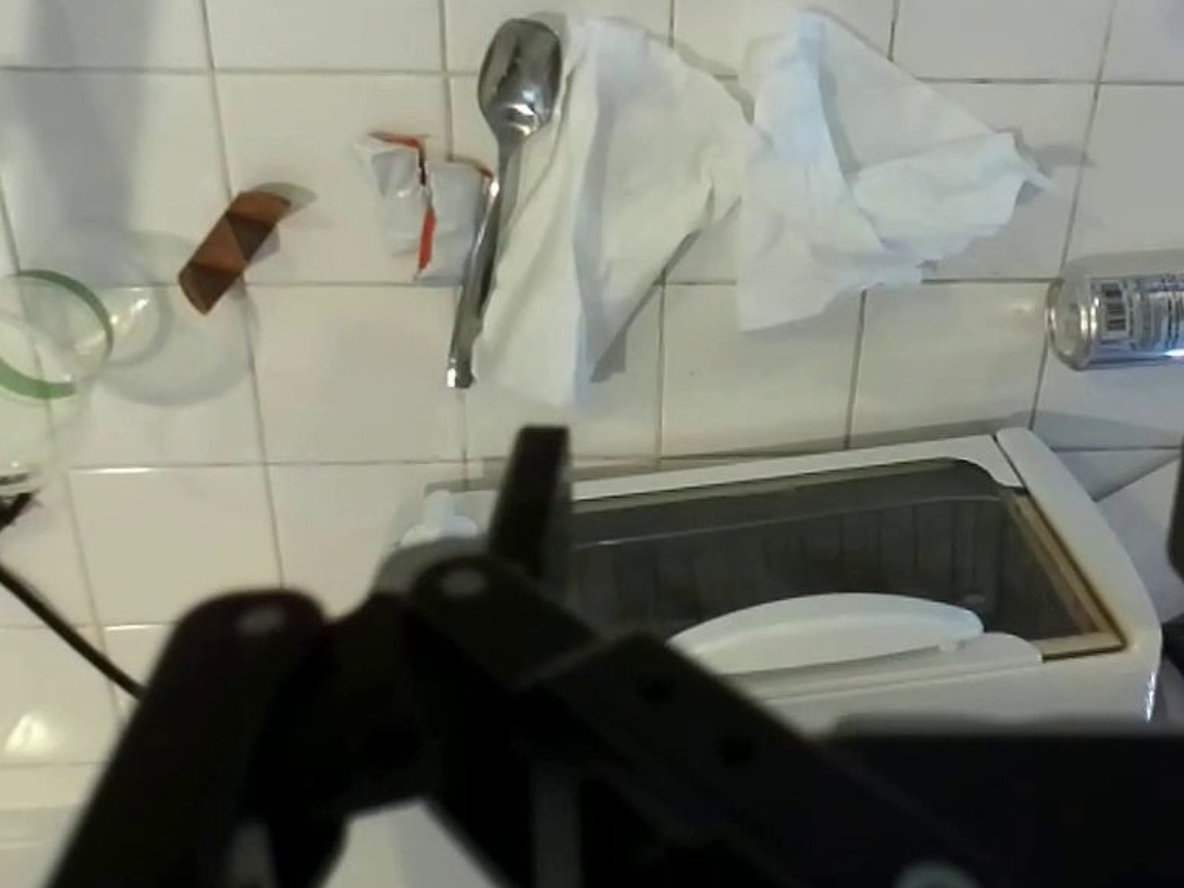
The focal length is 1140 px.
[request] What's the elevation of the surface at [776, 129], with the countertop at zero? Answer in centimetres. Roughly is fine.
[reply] 3 cm
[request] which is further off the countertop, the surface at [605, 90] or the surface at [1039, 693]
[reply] the surface at [1039, 693]
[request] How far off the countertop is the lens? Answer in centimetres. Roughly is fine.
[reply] 57 cm
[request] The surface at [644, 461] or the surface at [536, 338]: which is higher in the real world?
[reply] the surface at [536, 338]
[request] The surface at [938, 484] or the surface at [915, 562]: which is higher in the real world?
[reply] the surface at [915, 562]
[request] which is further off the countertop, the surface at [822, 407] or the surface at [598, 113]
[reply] the surface at [598, 113]
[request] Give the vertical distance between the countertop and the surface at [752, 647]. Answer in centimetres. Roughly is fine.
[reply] 20 cm
